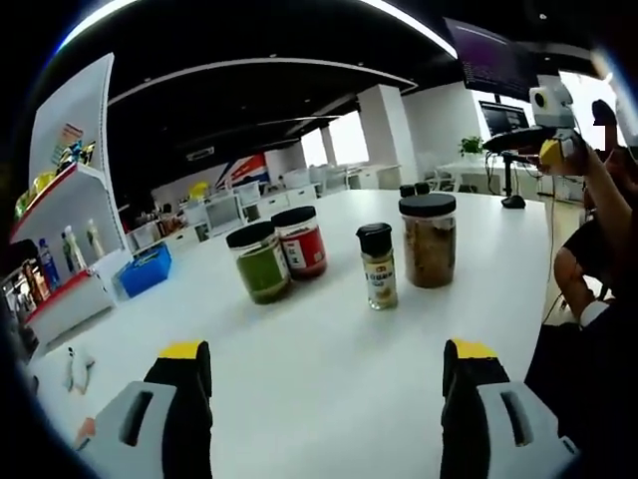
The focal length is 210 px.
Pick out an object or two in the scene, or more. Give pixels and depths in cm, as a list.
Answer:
- red-filled jar (301, 242): 36.1 cm
- green-filled jar (261, 261): 31.5 cm
- small black-capped spice bottle (379, 265): 24.1 cm
- white table (329, 329): 25.4 cm

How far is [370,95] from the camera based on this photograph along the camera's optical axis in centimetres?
366.6

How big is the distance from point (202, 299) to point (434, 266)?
450 mm

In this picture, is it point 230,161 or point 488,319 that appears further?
point 230,161

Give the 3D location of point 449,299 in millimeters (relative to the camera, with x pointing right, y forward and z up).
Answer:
(166, 244, -76)

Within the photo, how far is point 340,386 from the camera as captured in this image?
0.563 ft

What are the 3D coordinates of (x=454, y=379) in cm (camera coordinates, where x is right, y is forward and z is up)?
(5.3, 6.2, -5.6)

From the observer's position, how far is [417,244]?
0.267m

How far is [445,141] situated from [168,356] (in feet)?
17.535

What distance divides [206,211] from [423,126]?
16.229 ft

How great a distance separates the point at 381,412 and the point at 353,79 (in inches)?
184.06

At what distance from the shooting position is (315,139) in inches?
227.55

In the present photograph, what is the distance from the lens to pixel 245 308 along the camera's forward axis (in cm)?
33.7

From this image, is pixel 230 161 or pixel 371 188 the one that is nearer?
pixel 371 188

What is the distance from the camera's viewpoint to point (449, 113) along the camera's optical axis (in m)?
3.505

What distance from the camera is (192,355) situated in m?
0.071

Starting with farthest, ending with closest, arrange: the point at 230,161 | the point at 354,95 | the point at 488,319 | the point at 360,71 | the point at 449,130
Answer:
the point at 230,161
the point at 354,95
the point at 449,130
the point at 360,71
the point at 488,319

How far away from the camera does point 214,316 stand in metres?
0.327
